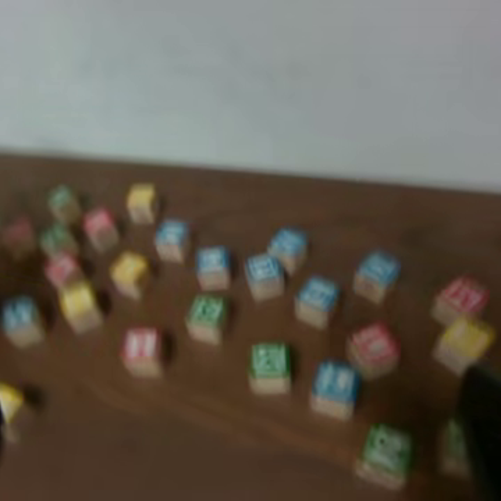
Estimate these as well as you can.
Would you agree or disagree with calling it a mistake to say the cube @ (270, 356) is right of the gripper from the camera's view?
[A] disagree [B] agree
A
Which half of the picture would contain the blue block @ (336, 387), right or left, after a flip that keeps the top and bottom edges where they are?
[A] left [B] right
A
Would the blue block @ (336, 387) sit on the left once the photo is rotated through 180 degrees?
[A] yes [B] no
A
